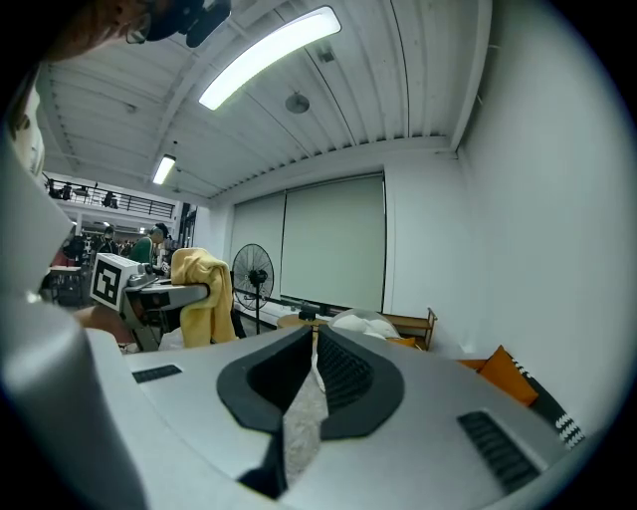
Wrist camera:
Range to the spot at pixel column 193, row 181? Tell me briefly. 2.7m or so.
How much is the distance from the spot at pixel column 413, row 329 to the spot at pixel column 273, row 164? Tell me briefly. Roughly 3.3m in a straight line.
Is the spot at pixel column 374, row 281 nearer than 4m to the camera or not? Yes
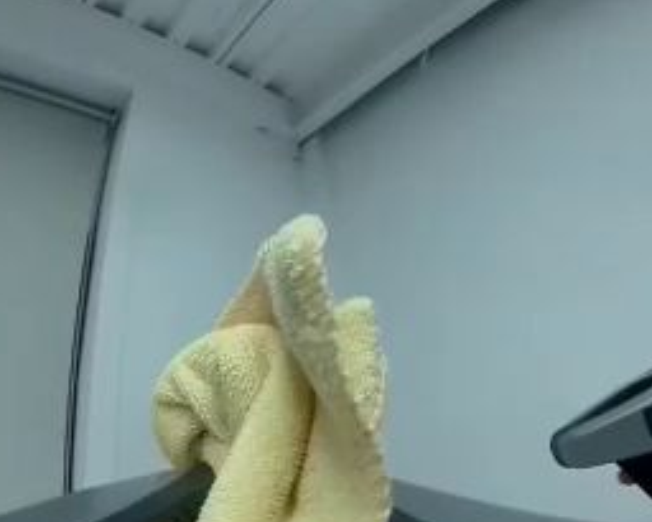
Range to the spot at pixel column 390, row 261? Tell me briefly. 1.7m or so.
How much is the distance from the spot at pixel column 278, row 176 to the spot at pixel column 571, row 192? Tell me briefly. Roughly 1.4m in a straight line.
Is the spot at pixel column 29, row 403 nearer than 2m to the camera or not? Yes
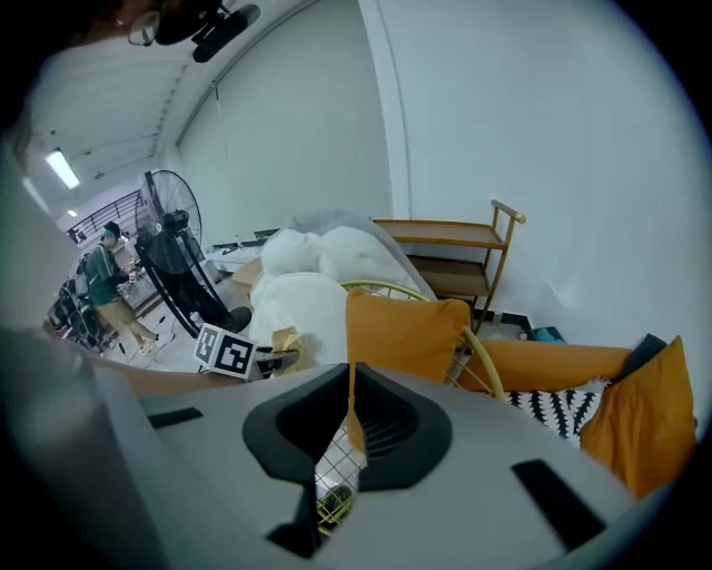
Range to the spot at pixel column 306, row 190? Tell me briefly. 1.3m or so.
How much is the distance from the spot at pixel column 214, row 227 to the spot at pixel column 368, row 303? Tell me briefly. Roughly 3.2m in a straight line.
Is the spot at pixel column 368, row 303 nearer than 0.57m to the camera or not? Yes
